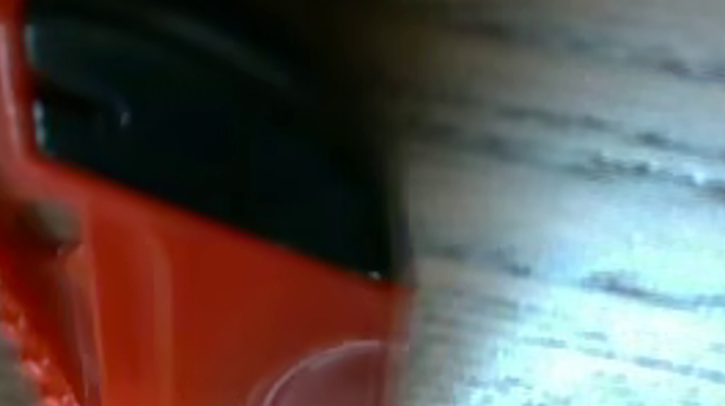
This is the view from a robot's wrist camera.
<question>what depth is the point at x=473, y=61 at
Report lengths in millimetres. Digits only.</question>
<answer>72</answer>
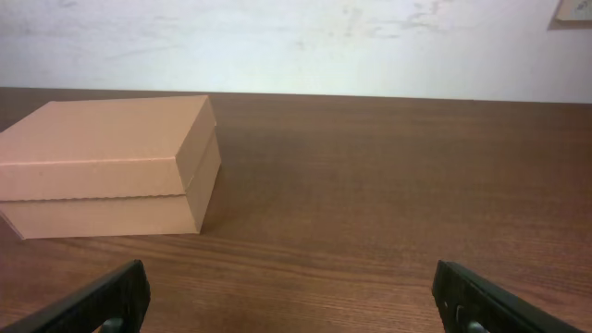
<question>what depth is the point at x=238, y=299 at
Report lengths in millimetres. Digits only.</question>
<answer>261</answer>
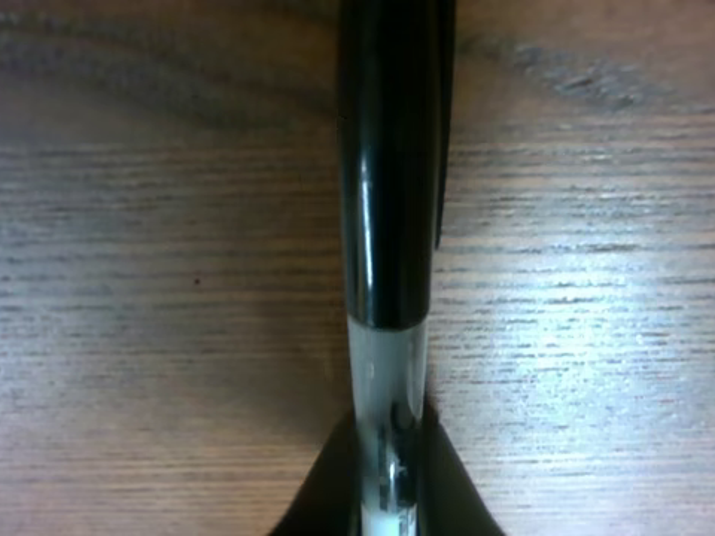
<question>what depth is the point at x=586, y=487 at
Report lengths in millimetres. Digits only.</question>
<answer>101</answer>
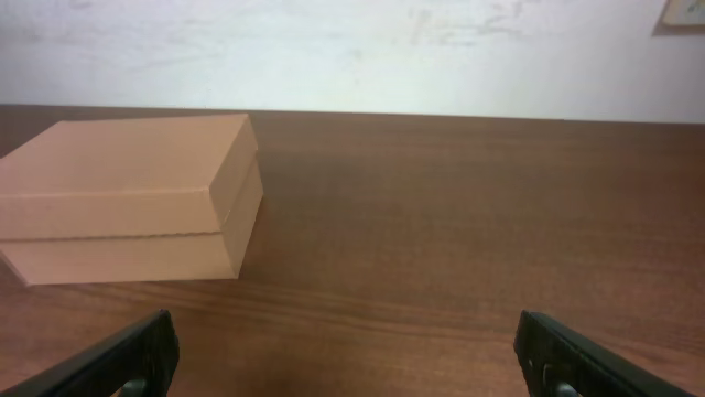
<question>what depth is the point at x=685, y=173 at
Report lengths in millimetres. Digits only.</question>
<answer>441</answer>
